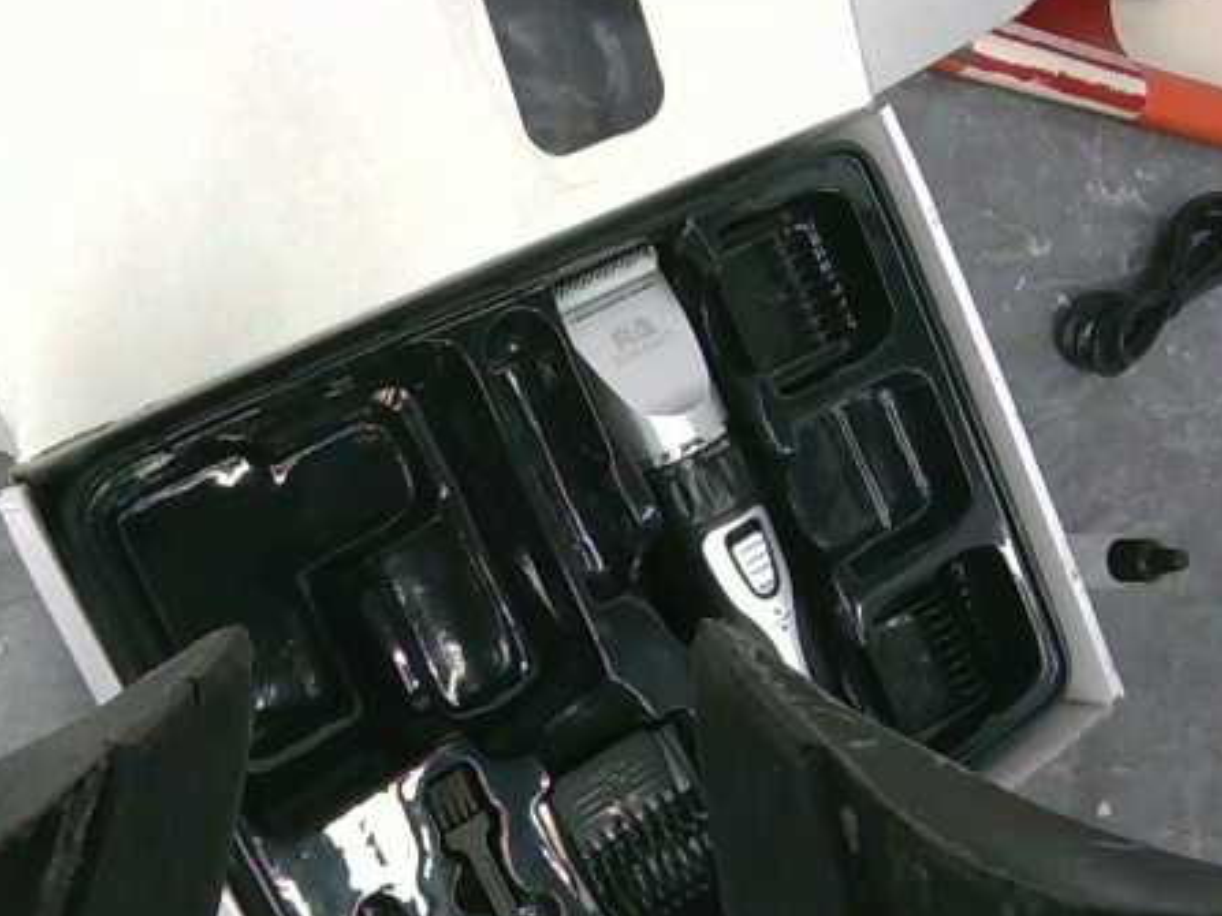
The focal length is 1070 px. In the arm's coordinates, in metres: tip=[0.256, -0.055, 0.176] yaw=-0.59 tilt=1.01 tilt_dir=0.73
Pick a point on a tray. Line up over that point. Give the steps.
Tray: pixel (220, 537)
Spot straight below the gripper: (270, 624)
Gap right in the image ≈ -0.013 m
Gap up in the image ≈ 0.024 m
Image right, in the arm's axes = (cos(yaw), sin(yaw)) = (cos(-0.59), sin(-0.59)) = (0.831, -0.556)
Image up, in the arm's axes = (-sin(yaw), cos(yaw)) = (0.556, 0.831)
Move = gap right × image right + gap up × image up = -0.013 × (0.831, -0.556) + 0.024 × (0.556, 0.831) = (0.003, 0.027) m
New position = tip + move = (0.256, -0.055) + (0.003, 0.027) = (0.259, -0.028) m
Distance to move = √(0.003² + 0.027²) = 0.027 m
Lined up before moving (within 0.02 m)? 0.027 ≥ 0.02, so no
